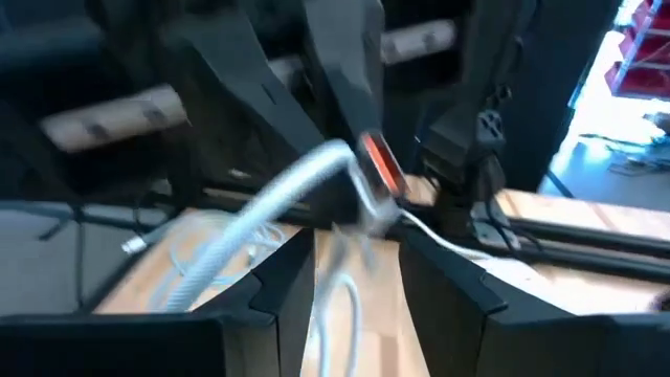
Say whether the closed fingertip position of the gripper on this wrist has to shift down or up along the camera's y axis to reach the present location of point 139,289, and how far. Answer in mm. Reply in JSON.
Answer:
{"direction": "down", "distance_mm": 91}

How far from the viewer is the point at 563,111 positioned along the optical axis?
108.1 cm

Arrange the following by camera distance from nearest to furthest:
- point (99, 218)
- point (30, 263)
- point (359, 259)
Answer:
point (359, 259)
point (30, 263)
point (99, 218)

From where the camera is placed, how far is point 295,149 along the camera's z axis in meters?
0.092

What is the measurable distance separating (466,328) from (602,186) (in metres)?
3.101

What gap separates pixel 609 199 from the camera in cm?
233.0

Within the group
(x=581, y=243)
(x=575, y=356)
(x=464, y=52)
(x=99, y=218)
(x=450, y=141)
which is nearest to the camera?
(x=575, y=356)

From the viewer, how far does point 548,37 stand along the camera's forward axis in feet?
3.208

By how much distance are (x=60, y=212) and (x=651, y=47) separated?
4.938m

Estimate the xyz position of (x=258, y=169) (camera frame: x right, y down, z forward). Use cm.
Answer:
(-2.8, -0.6, 12.7)

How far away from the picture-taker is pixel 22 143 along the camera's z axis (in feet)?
0.368

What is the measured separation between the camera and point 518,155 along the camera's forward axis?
1.185 m

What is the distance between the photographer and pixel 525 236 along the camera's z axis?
17.68 inches

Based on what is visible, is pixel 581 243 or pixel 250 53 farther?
pixel 581 243

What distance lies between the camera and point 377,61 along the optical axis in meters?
0.124

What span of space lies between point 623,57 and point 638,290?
4.133 metres

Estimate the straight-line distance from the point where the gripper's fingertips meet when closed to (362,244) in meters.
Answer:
0.341

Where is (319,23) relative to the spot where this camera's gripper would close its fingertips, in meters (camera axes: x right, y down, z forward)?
(-0.015, -0.073, 0.005)

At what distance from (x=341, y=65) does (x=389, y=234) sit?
0.362 meters

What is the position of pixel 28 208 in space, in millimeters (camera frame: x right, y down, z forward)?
(-1568, 121, 1731)

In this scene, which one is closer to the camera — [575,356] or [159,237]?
[575,356]

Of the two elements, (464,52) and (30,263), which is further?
(30,263)

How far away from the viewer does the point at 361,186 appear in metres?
0.083

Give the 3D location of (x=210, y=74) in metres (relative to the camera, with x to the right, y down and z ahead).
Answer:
(-0.039, -0.035, 0.107)

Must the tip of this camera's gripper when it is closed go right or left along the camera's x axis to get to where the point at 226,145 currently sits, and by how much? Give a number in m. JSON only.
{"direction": "left", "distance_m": 0.051}

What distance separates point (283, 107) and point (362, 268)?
1.095 feet

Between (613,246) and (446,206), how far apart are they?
0.240m
